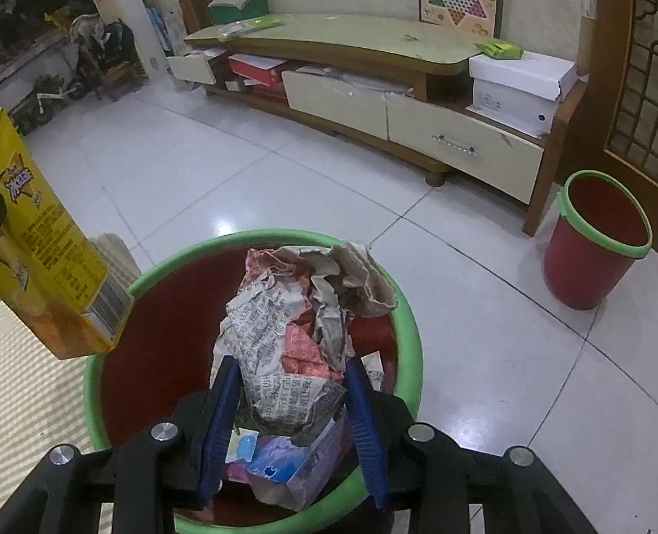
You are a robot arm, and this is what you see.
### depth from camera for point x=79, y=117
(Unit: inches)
93.0 inches

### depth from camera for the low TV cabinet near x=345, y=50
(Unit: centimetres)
87.8 centimetres

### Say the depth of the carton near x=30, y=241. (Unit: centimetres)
10.3 centimetres

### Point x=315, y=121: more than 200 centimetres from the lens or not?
no

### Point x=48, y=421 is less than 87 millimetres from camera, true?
no

